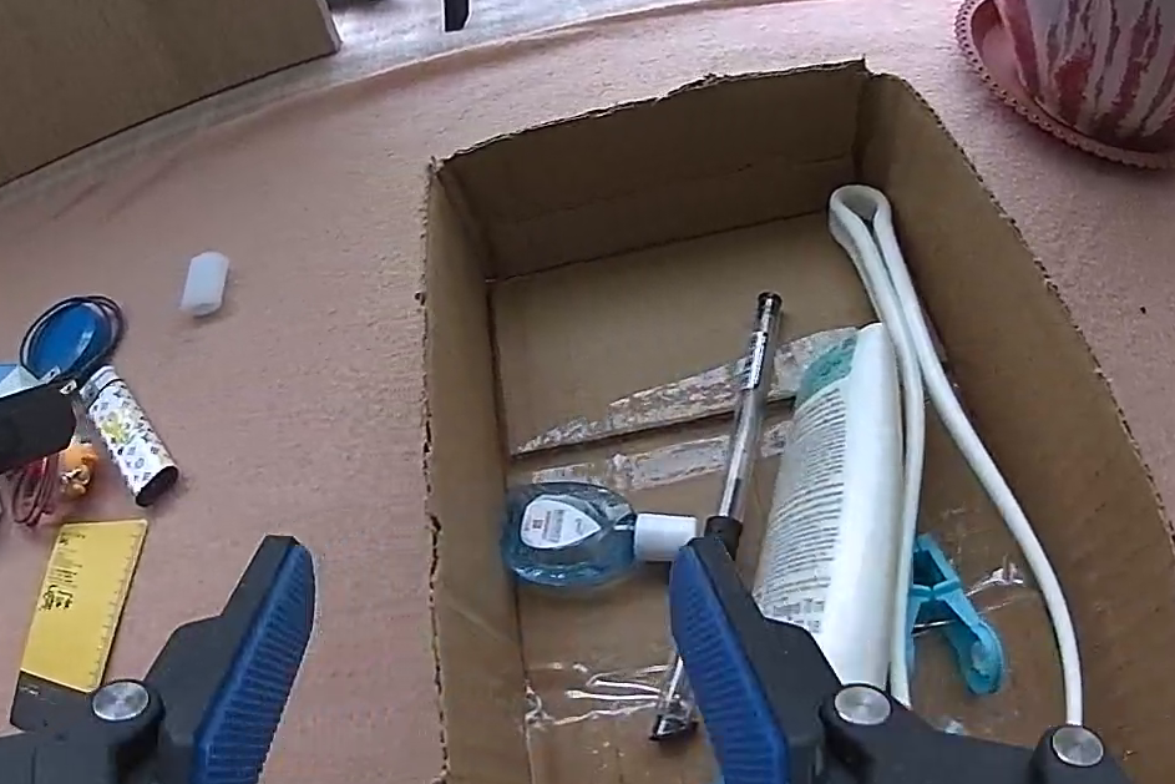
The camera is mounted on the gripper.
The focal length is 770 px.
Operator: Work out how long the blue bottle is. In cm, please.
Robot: 5.5
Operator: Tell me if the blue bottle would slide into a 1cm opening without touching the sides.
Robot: no
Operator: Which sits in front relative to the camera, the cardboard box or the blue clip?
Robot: blue clip
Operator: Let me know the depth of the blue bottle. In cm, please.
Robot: 21.2
